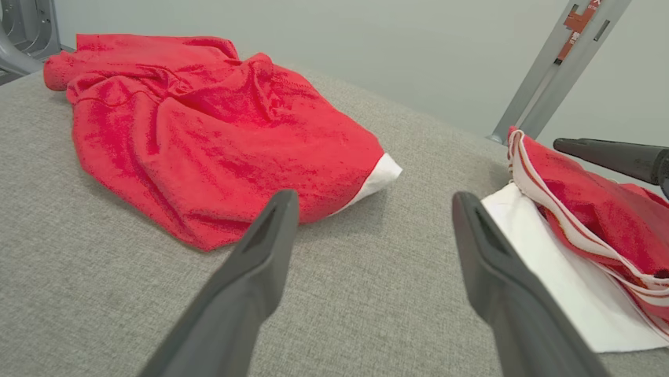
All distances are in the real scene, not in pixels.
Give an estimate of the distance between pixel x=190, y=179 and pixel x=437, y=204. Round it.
about 18cm
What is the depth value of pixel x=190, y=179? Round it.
about 22cm
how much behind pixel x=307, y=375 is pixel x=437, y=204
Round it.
about 11cm
